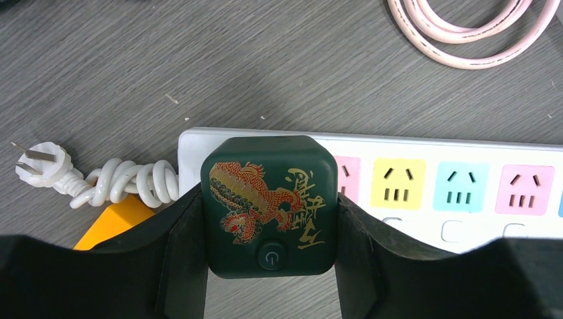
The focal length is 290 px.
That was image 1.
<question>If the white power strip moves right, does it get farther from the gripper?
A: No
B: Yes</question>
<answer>B</answer>
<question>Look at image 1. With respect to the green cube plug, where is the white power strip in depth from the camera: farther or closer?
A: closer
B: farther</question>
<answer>B</answer>
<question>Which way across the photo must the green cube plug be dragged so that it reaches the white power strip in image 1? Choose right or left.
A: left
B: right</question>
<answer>B</answer>
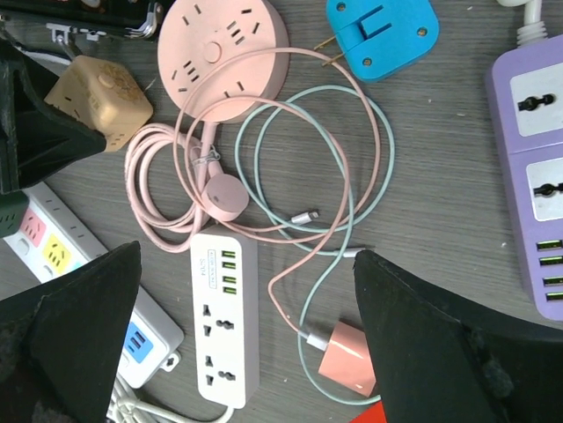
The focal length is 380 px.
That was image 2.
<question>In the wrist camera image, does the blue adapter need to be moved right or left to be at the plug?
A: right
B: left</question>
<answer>B</answer>
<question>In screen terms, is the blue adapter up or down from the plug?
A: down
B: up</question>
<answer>B</answer>
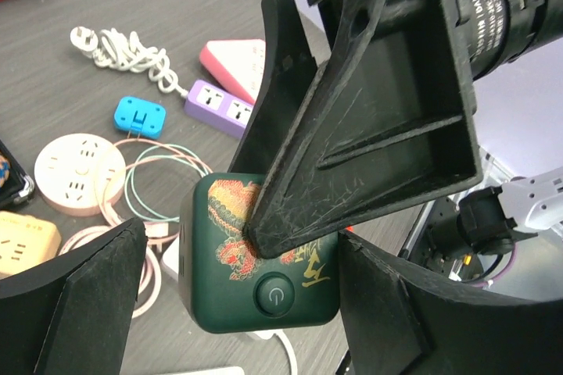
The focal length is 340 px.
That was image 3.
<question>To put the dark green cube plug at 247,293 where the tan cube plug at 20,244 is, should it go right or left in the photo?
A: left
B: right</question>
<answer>A</answer>
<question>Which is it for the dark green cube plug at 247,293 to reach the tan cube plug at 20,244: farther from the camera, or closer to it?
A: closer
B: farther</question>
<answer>B</answer>
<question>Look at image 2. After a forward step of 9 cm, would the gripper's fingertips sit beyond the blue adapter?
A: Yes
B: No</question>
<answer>B</answer>
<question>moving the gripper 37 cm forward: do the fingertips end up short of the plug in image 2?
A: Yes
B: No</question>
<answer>B</answer>
